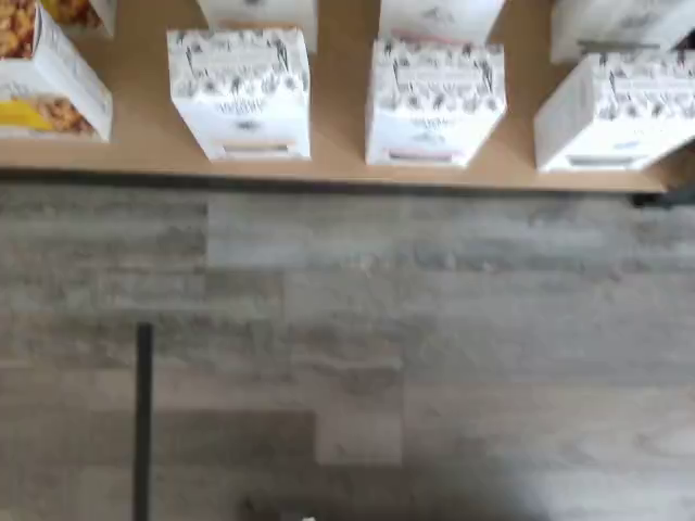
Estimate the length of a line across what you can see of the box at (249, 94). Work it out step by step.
Physical size ≈ 12.2 cm
Edge pixels: (172, 96), (308, 93)
Size in pixels = √((308 − 172)² + (96 − 93)²) = 136 px
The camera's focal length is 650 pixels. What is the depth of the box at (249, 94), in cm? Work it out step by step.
Depth = focal length × physical size ÷ size in pixels = 650 × 12.2 ÷ 136 = 58.3 cm
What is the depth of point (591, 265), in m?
0.839
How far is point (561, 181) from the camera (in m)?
0.780
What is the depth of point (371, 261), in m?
0.831
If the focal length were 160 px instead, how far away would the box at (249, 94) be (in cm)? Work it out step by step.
Depth = focal length × physical size ÷ size in pixels = 160 × 12.2 ÷ 136 = 14.4 cm
